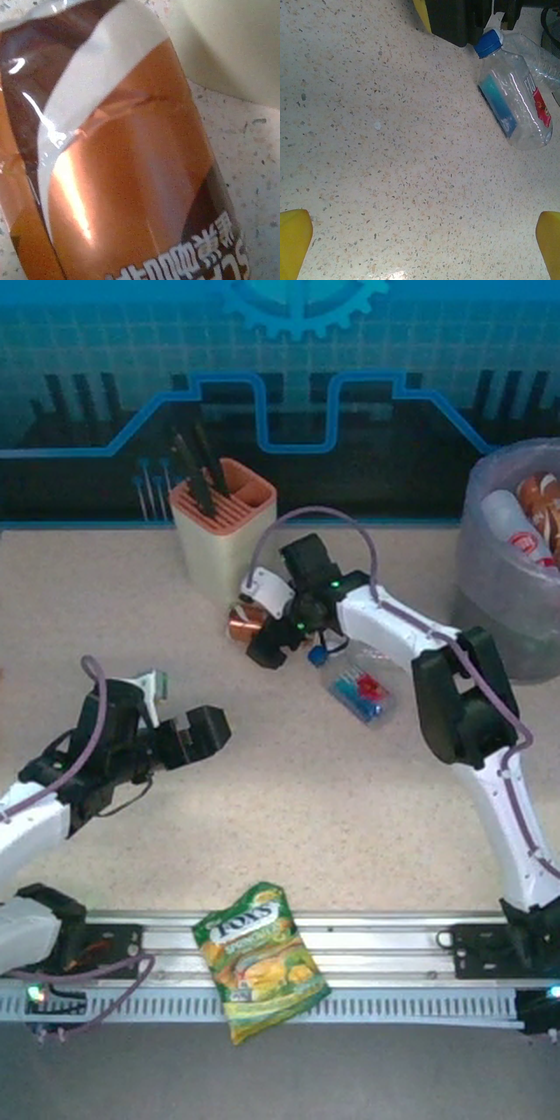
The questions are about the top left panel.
Q1. I'm trying to aim at the brown bottle at column 111, row 191 — tell me the sideways and up/down shift.
A1. left: 8 millimeters and up: 38 millimeters

Q2. Could you estimate how far the brown bottle at column 111, row 191 is from the camera?
A2. 60 millimeters

